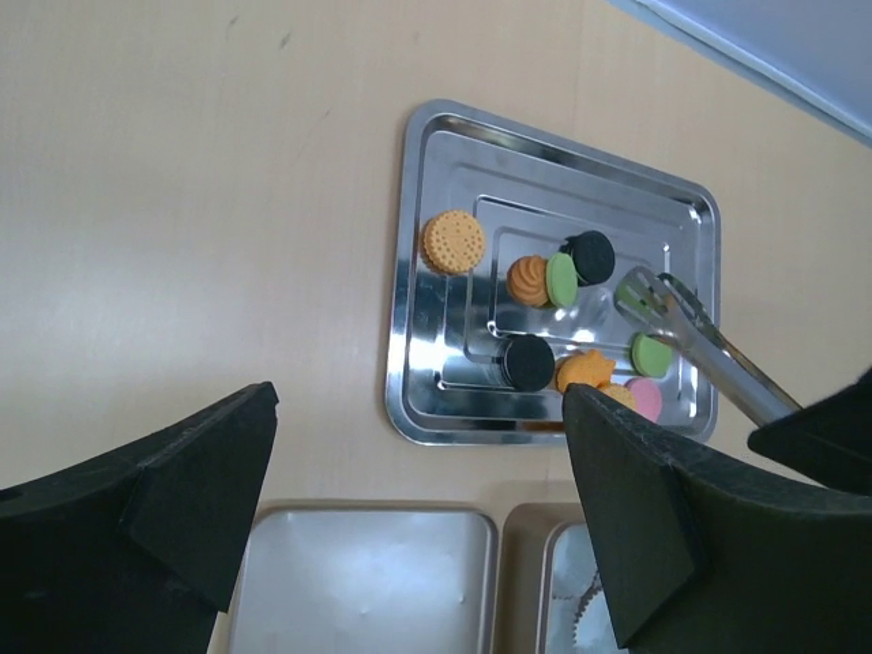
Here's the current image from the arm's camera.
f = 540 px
Q1. If a rail moved the gripper sideways until it reached the lid, would it carry the gripper left or right in the camera image?
A1. Left

Q2. If the gripper moved a little to the left in this view, would it get closer to the lid?
A2. Yes

